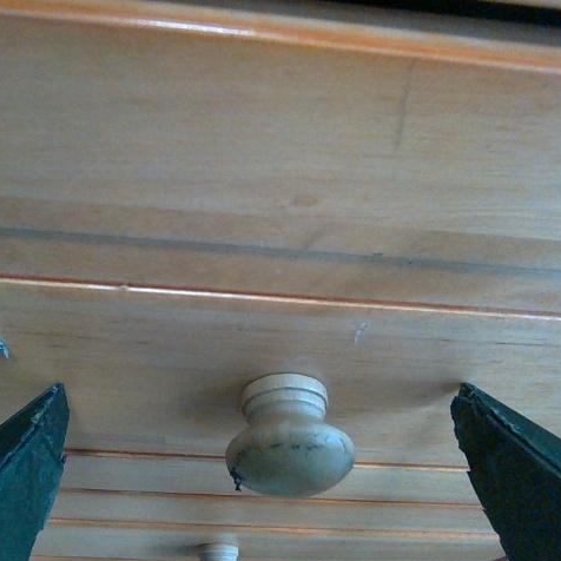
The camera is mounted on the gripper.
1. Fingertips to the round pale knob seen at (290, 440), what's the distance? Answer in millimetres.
18 millimetres
